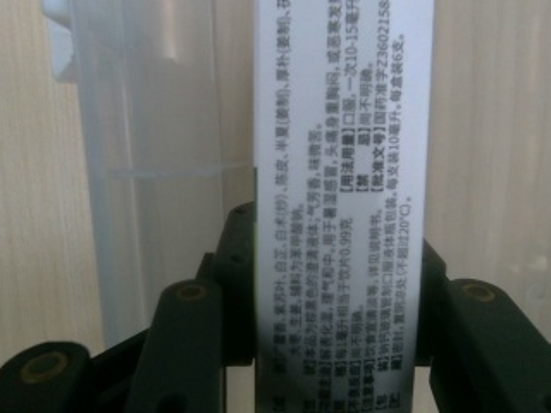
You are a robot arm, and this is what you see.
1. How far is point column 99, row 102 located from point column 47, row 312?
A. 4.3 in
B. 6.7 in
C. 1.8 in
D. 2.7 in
A
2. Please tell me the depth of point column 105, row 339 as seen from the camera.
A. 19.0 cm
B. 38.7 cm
A
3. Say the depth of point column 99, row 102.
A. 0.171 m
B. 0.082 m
A
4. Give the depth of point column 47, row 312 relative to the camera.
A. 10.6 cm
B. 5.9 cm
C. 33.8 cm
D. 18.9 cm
D
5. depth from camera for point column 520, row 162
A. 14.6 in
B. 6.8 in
B
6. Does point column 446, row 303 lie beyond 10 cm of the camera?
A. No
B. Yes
A
